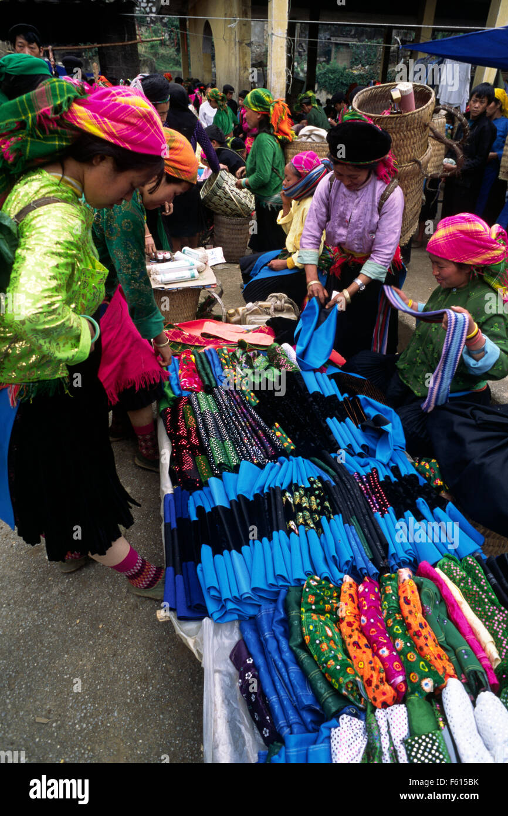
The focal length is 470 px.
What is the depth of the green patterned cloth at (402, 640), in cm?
150.9
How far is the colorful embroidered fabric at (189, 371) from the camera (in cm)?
297.9
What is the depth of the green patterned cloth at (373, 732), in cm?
133.8
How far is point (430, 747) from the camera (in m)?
1.29
